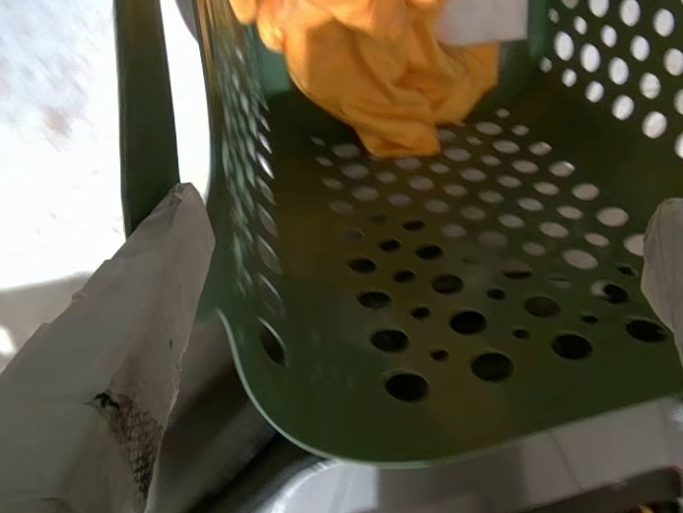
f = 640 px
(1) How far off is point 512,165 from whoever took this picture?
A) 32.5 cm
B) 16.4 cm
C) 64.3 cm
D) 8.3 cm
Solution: A
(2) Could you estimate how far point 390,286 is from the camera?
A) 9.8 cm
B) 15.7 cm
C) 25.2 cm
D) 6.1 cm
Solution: C
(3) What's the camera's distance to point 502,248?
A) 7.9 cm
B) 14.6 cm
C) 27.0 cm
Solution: C
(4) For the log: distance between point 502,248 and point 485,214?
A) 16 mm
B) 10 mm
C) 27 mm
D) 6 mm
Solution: C
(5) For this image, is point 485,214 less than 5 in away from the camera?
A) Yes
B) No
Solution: B
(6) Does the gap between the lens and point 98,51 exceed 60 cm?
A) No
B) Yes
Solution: A
